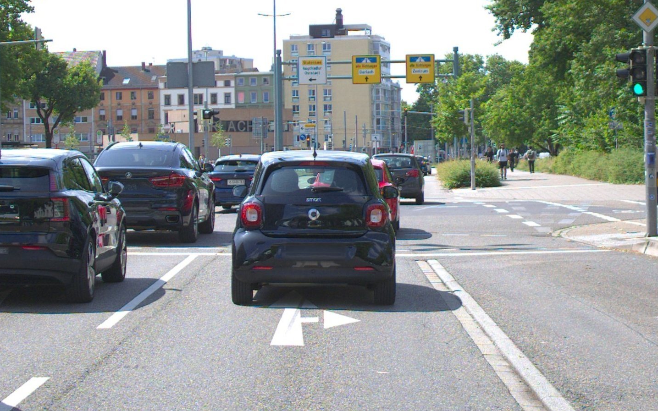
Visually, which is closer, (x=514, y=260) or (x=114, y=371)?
(x=114, y=371)

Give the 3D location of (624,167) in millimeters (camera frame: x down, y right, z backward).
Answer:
(-1457, 11464, -60890)

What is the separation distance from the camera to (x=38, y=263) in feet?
48.0

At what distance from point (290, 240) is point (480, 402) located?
586 centimetres

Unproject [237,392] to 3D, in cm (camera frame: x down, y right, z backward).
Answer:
(115, -57, -973)

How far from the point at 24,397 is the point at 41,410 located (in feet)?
2.00

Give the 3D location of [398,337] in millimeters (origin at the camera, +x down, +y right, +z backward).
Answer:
(1057, 560, -12665)

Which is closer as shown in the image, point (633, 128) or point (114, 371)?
point (114, 371)

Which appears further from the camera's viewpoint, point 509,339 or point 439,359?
point 509,339

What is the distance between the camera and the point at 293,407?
29.8ft

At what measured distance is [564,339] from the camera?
12191 millimetres

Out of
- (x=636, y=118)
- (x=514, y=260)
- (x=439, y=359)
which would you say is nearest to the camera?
(x=439, y=359)

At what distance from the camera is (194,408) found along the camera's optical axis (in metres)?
9.02

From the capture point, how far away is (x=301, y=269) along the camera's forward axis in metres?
15.0

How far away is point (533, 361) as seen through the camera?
11265 millimetres

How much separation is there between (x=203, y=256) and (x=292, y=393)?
12.4 metres

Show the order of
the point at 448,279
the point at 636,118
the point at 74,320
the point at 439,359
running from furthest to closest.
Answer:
1. the point at 636,118
2. the point at 448,279
3. the point at 74,320
4. the point at 439,359

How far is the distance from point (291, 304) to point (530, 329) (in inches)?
124

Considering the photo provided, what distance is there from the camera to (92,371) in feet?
34.7

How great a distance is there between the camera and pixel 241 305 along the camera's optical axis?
15.1 meters

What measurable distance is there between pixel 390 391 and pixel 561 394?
3.47 ft

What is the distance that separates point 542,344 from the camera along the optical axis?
39.4ft

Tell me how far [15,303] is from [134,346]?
3.56m
